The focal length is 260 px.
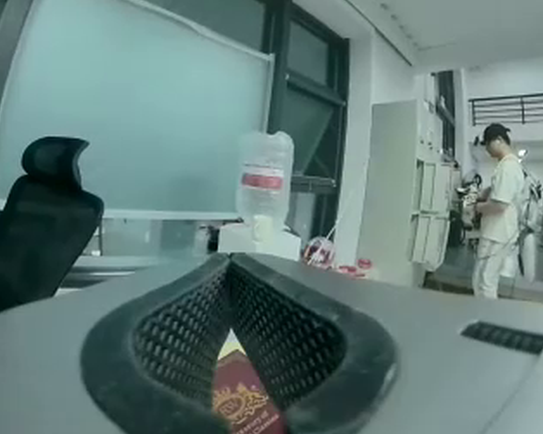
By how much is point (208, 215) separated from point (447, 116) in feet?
20.237

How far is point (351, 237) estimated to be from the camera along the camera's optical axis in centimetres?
238.8

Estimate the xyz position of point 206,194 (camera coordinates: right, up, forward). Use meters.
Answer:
(-0.408, 0.133, 1.642)

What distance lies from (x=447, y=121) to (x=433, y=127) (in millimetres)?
4510

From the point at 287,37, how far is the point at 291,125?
2.394 feet

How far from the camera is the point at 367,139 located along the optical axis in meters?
2.234

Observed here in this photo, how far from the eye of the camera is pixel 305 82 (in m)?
1.890

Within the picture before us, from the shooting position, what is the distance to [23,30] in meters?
0.639

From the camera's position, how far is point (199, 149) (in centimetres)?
151.9

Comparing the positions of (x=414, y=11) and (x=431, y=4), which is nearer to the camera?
(x=431, y=4)

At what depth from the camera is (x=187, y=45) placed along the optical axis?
126.1cm

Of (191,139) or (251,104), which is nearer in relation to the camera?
(191,139)

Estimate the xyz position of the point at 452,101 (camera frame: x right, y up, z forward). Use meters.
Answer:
(4.862, 2.633, 5.930)

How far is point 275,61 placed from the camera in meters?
1.684

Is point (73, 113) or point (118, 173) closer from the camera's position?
point (73, 113)

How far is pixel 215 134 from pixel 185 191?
1.339ft

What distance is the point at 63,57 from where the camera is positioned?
0.841 meters

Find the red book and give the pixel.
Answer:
(244, 417)
